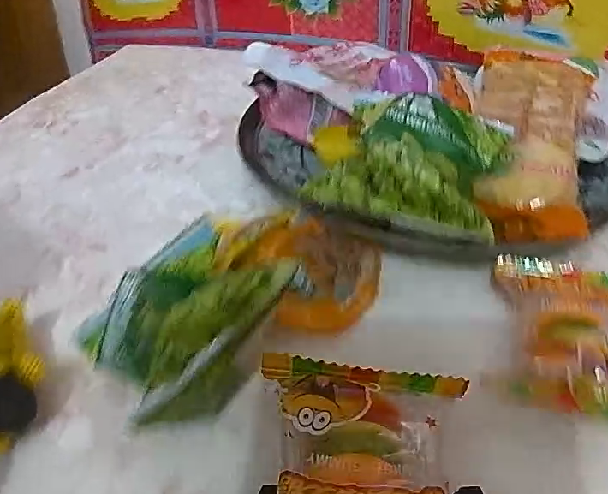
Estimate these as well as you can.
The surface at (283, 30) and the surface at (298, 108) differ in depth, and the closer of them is the surface at (298, 108).
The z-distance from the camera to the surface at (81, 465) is 0.132 metres.
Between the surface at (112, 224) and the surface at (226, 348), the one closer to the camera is the surface at (226, 348).
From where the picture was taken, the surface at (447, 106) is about 0.166 metres away.
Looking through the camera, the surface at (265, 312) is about 0.130 metres away.
